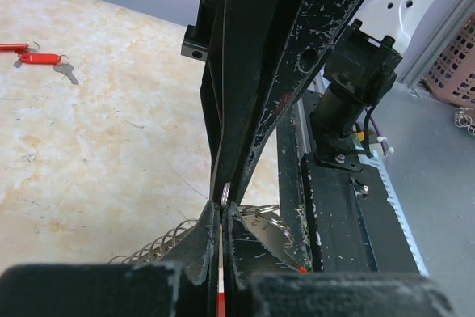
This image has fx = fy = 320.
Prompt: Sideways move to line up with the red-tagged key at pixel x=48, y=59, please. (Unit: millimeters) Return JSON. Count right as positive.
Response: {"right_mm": -241}

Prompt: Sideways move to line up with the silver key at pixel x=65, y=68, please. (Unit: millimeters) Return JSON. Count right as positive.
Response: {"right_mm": -219}

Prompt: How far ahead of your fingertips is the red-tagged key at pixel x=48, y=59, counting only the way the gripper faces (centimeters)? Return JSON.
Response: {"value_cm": 31}

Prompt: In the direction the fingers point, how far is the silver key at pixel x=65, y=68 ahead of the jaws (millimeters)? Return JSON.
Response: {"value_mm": 302}

